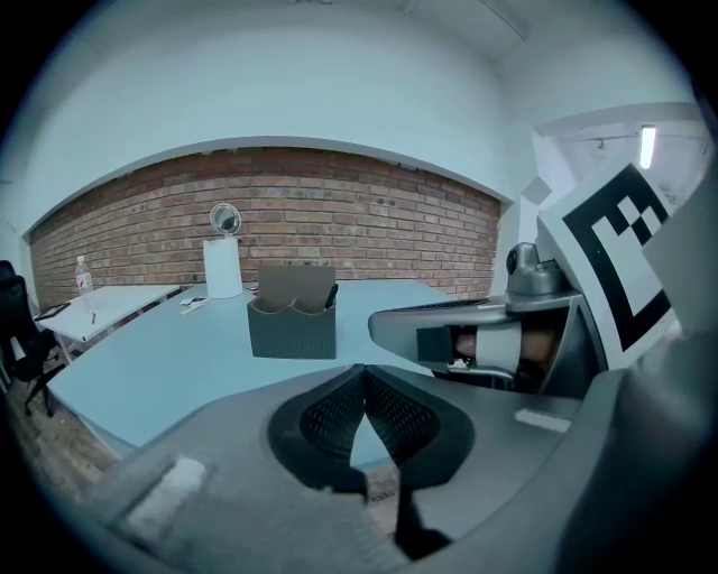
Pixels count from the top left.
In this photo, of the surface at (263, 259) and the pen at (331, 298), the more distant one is the surface at (263, 259).
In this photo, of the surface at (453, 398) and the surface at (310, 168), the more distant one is the surface at (310, 168).
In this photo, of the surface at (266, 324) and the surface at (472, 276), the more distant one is the surface at (472, 276).
